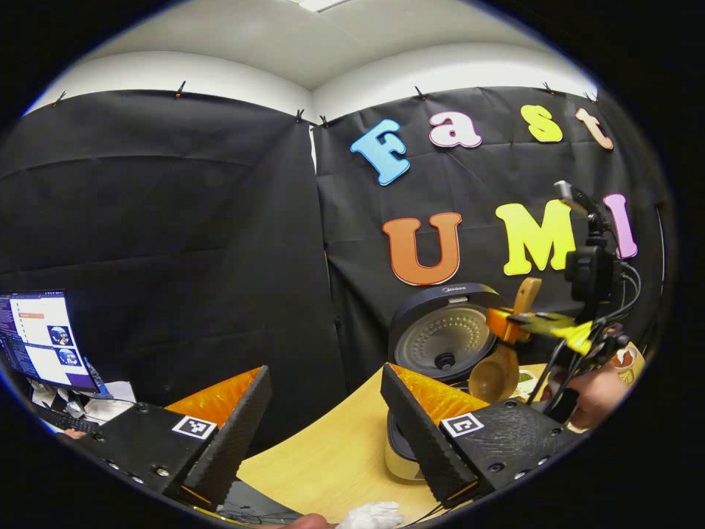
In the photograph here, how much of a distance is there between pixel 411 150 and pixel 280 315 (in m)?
0.933

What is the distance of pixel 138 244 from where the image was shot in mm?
459

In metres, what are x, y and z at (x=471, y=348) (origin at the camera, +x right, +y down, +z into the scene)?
(0.224, 0.174, 0.372)

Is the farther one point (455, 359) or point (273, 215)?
point (273, 215)

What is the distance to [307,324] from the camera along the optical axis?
917 mm

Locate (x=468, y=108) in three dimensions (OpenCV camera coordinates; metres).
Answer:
(0.544, -0.785, 0.737)

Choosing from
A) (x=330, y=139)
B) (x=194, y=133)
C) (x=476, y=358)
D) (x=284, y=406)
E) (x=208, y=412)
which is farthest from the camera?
(x=330, y=139)

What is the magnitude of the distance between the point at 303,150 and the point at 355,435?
123.6 centimetres

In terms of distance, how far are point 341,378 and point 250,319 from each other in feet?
1.923

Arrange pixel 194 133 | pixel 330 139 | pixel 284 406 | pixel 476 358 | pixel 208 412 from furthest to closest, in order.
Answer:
pixel 330 139 → pixel 284 406 → pixel 194 133 → pixel 476 358 → pixel 208 412

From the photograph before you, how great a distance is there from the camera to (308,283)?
3.106 feet

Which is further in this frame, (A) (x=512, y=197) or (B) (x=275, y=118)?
(B) (x=275, y=118)

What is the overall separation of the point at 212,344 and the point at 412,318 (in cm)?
63.4

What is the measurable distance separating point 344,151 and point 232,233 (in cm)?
67.9

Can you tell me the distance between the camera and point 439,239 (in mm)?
838

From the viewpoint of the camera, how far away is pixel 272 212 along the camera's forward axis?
84.4 centimetres

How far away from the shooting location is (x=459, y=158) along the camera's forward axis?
2.584 feet

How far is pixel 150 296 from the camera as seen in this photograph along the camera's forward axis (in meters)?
0.485

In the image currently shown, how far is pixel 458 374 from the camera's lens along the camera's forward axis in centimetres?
37.6

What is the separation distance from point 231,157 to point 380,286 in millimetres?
818

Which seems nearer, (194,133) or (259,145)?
(194,133)

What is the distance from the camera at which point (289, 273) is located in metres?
0.882

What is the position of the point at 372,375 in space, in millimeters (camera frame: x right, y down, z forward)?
(99, 571, 967)
